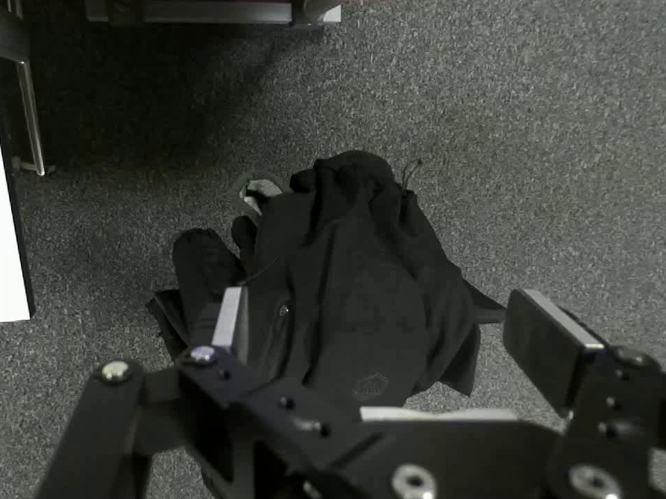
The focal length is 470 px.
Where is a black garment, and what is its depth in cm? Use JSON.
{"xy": [365, 309], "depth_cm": 59.9}
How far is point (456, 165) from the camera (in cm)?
148.8
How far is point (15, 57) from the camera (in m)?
0.96
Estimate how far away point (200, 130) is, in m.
1.27
